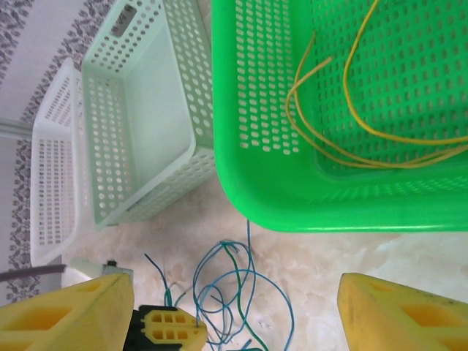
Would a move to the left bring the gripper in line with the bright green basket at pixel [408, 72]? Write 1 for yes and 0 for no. 0
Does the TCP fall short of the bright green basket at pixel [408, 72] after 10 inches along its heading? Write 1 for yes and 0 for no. 0
